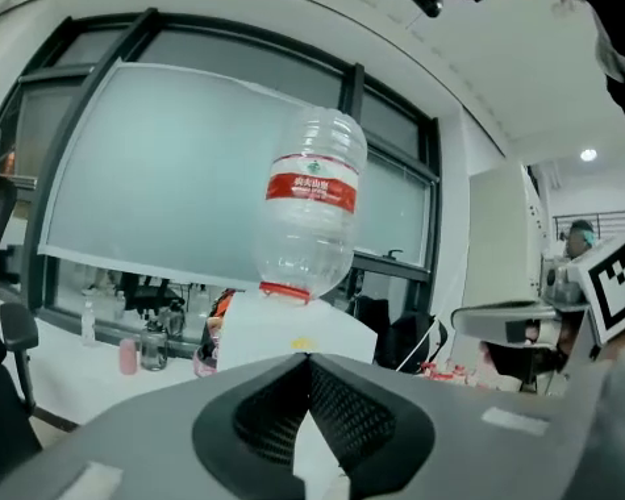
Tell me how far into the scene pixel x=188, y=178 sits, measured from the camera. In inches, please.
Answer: The depth is 34.1 inches.
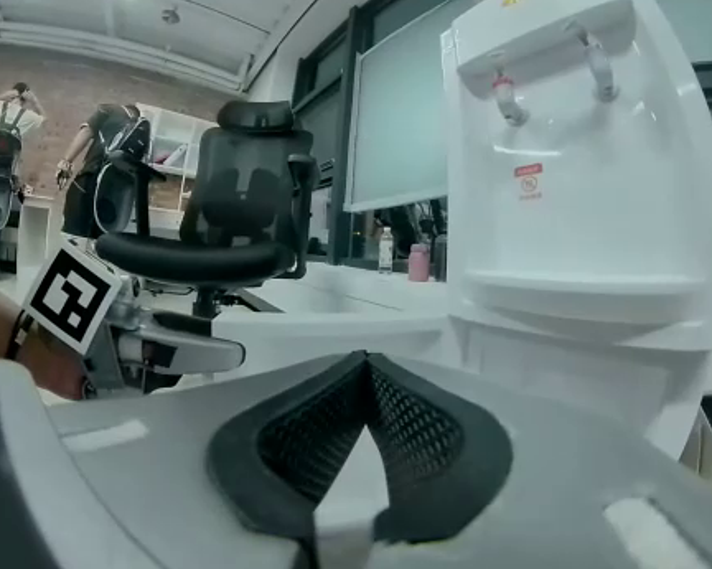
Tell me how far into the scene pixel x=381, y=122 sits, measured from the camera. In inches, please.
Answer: The depth is 50.3 inches.
